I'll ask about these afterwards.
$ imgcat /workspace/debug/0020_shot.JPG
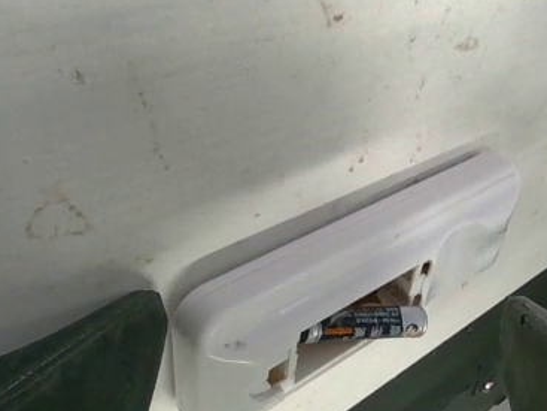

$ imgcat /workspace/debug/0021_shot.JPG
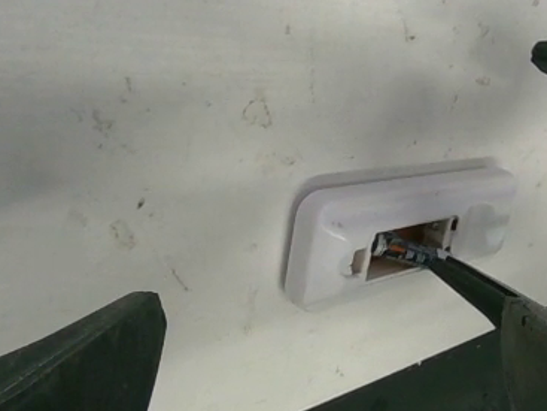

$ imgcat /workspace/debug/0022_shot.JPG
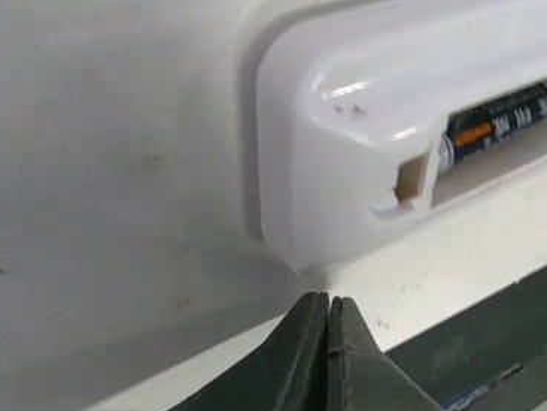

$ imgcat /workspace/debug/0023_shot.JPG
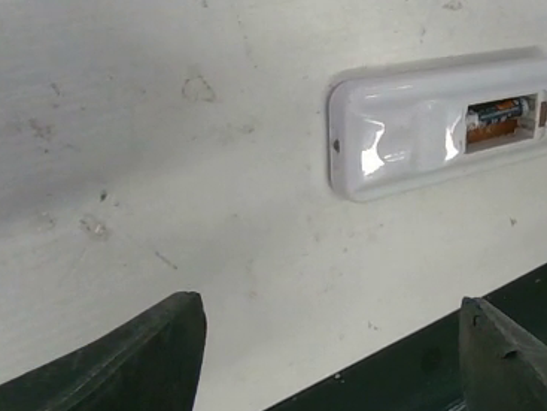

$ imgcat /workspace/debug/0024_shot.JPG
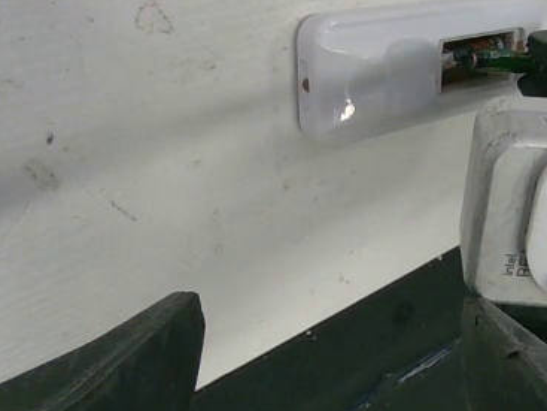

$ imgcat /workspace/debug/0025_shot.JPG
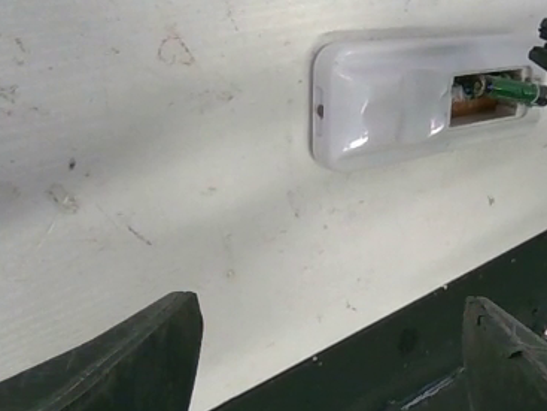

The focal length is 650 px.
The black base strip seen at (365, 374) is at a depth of 0.32 m.
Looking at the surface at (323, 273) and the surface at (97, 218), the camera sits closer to the surface at (97, 218).
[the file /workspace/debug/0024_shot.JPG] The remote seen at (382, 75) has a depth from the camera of 0.24 m.
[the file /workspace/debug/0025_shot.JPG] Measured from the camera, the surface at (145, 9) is 0.21 m away.
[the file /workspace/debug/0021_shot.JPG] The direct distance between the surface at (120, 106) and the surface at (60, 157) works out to 0.02 m.
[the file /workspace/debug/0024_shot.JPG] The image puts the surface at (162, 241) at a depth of 0.24 m.
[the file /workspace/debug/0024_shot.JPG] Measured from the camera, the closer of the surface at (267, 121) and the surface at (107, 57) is the surface at (107, 57).
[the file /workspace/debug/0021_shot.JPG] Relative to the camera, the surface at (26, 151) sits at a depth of 0.18 m.
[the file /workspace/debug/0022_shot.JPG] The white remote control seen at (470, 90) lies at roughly 0.11 m from the camera.
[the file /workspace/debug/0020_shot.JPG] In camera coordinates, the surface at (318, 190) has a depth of 0.18 m.
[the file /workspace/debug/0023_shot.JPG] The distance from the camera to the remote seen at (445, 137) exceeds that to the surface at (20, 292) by 0.04 m.
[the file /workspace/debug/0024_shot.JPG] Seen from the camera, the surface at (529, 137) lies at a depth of 0.12 m.
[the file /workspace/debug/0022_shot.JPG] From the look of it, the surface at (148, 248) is 0.12 m from the camera.
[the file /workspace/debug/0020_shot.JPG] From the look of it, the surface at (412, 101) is 0.18 m from the camera.
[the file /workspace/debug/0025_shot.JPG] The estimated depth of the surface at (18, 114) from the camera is 0.20 m.
